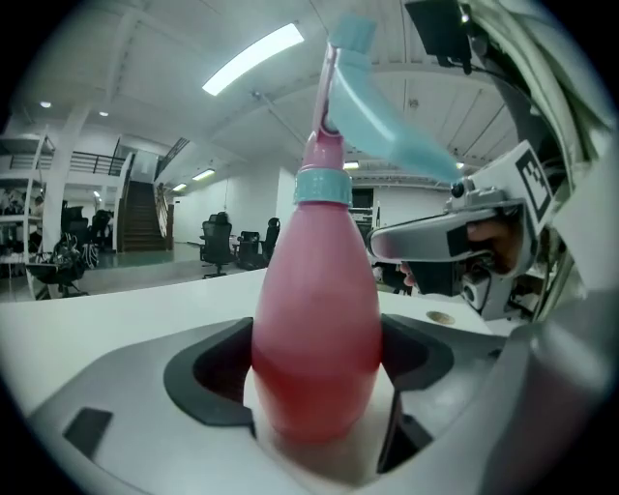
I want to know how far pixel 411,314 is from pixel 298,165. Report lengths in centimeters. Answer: 387 centimetres.
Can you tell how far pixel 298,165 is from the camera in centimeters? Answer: 344 centimetres.
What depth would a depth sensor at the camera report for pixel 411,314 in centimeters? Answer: 36 centimetres.
